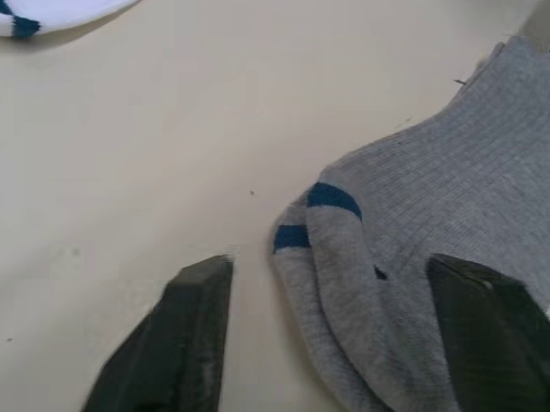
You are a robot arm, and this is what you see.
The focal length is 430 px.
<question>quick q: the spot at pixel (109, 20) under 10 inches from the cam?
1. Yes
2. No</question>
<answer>1.</answer>
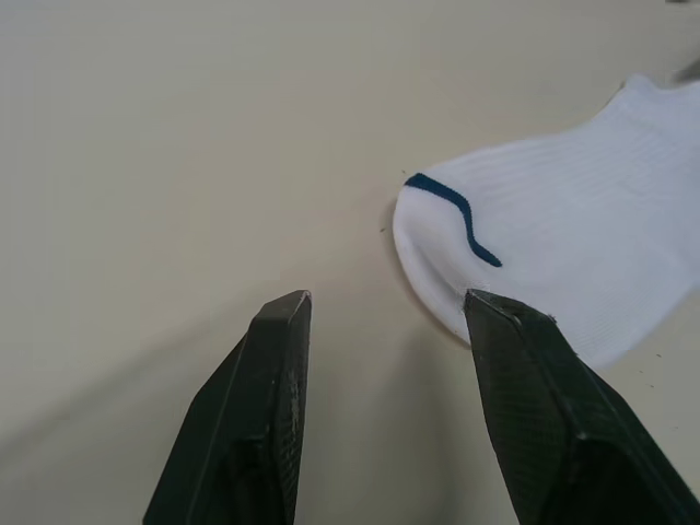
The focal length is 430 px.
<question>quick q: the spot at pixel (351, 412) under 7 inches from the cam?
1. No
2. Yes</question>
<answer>2.</answer>
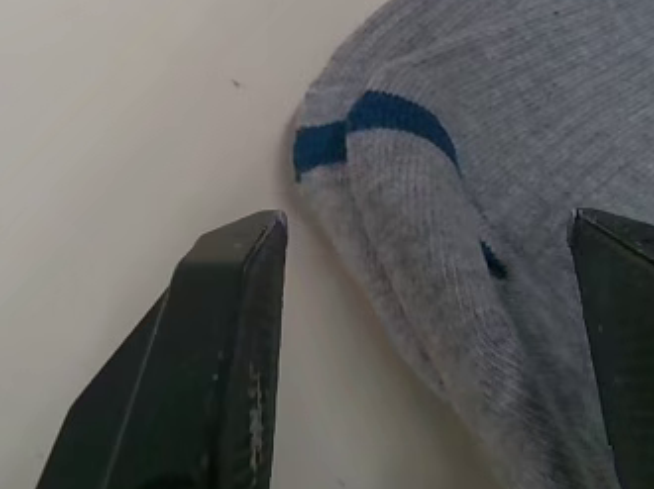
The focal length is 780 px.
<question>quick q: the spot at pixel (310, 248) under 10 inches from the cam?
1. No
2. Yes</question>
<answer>2.</answer>
